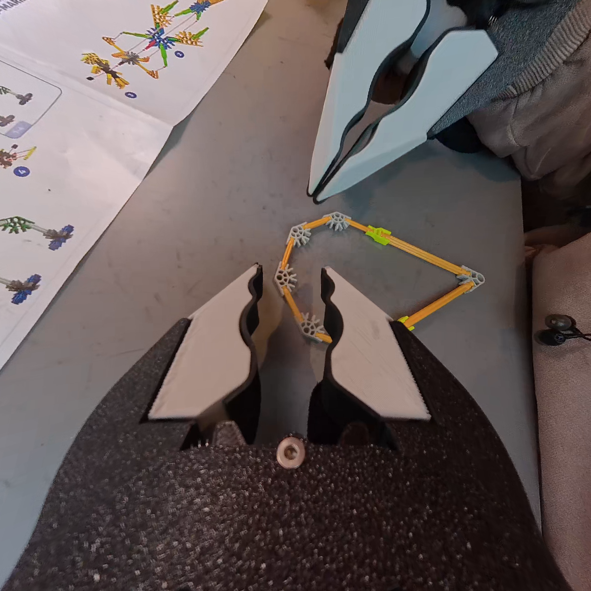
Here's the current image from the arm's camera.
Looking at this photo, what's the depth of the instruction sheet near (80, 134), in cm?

About 15.4 cm.

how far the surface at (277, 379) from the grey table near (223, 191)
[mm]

About 130 mm apart.

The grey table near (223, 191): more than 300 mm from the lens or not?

no

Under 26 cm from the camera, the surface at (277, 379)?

yes

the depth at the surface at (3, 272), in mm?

Approximately 123 mm.

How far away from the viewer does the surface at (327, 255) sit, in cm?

18.0 cm from the camera.

